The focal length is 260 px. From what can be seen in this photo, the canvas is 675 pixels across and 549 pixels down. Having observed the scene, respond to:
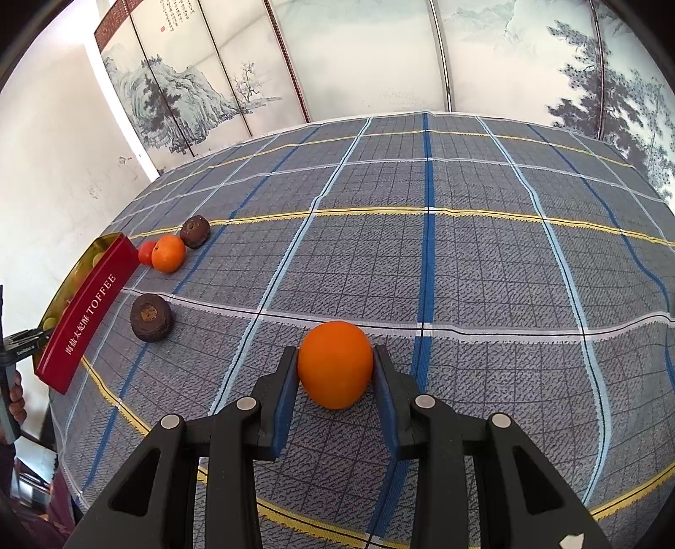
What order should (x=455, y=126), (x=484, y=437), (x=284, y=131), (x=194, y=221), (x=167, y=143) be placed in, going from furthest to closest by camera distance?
(x=167, y=143) > (x=284, y=131) > (x=455, y=126) > (x=194, y=221) > (x=484, y=437)

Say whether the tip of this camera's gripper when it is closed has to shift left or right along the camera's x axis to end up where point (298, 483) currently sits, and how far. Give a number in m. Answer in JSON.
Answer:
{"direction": "left", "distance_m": 0.018}

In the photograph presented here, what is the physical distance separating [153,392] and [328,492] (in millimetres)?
142

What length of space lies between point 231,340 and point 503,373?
162 millimetres

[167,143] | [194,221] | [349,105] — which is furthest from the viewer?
[167,143]

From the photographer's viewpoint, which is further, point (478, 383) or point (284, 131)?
point (284, 131)

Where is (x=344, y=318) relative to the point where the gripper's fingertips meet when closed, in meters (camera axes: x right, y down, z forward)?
(0.003, -0.018, 0.021)

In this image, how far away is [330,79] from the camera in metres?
0.654

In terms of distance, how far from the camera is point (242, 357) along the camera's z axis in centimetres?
14.9

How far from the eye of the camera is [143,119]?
1.098 metres

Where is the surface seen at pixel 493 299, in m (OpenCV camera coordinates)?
(0.091, 0.007, 0.130)

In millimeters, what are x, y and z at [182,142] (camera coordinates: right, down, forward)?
(-965, -909, 1232)

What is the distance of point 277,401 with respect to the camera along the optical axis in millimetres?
80

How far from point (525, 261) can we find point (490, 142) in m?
0.237

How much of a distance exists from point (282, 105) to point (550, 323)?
1.081 metres

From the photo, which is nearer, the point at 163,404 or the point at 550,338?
the point at 550,338

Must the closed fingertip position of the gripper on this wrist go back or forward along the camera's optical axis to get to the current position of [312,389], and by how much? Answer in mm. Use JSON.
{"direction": "back", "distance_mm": 26}

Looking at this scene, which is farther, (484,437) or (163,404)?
(163,404)

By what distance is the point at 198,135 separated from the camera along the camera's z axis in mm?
1177

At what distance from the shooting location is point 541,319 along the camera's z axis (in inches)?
4.45

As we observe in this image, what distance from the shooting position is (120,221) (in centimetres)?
51.3

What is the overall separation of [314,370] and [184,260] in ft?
0.715

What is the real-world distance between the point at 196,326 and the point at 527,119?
2.923ft

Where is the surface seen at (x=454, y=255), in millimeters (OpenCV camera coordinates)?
(79, -21, 159)

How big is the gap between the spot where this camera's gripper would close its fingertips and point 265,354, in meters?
0.046

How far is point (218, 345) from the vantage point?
0.159m

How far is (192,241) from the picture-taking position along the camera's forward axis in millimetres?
241
